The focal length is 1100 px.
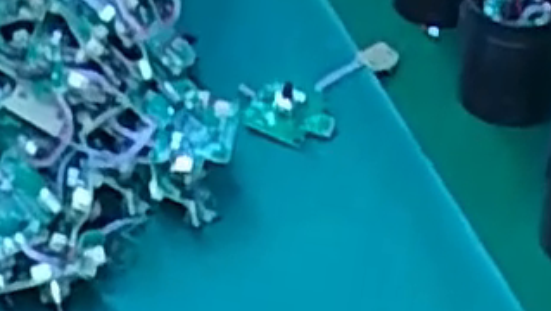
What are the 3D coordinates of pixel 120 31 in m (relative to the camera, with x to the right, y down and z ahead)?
(-0.076, -0.061, 0.551)

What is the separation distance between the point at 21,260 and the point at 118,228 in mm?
42

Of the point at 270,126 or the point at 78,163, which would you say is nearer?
the point at 78,163

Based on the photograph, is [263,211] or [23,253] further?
[263,211]

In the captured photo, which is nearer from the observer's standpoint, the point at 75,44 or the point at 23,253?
the point at 23,253

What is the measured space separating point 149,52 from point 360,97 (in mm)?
110

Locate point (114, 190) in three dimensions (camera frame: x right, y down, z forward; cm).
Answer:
(-7.1, 1.5, 50.4)

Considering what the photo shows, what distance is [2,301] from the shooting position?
0.47 m

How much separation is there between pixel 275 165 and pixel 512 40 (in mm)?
132

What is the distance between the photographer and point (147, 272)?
49.1 cm

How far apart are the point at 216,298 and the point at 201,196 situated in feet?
0.15

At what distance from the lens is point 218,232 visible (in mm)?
508

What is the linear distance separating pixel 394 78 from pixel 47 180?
0.21m

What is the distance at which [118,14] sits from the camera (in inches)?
21.50

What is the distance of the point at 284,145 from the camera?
1.815ft

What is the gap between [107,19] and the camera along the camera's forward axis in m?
0.54

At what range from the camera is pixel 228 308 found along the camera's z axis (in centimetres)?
48.2

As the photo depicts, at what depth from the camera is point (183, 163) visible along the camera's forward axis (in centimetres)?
49.2

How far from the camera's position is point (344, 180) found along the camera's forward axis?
0.53m

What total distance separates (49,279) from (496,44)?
0.797 ft

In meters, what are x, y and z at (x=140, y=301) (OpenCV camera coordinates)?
(-0.056, 0.062, 0.482)
